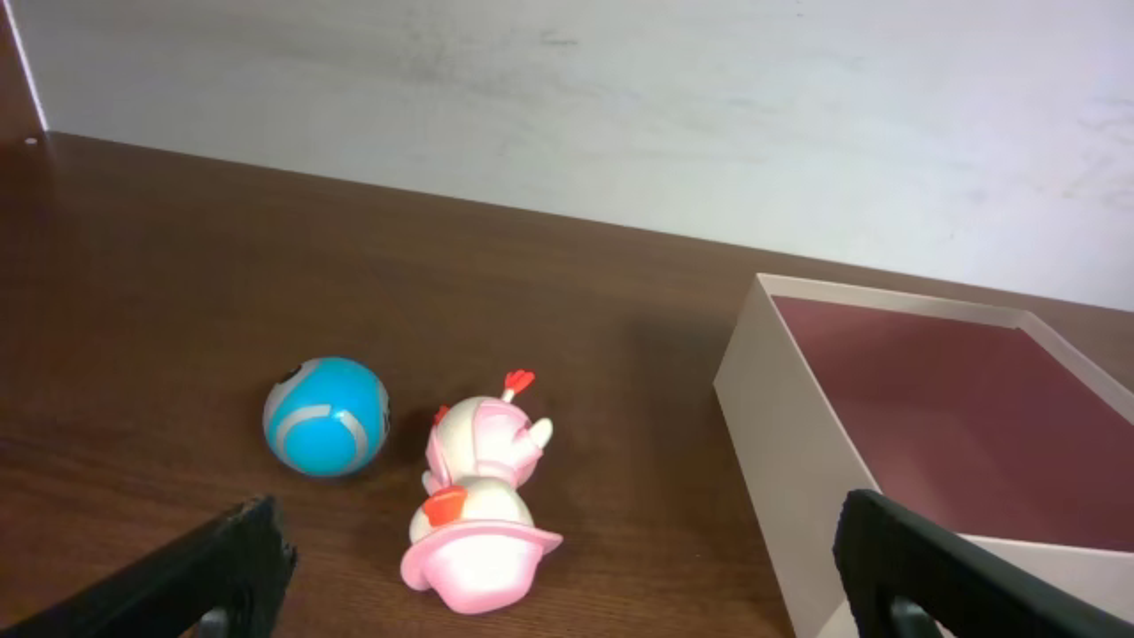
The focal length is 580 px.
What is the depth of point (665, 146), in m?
0.584
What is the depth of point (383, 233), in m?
0.526
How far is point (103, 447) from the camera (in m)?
0.291
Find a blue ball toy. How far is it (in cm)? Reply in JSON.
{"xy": [328, 401], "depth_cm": 26.6}
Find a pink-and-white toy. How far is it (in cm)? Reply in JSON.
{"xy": [479, 548], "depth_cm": 22.7}
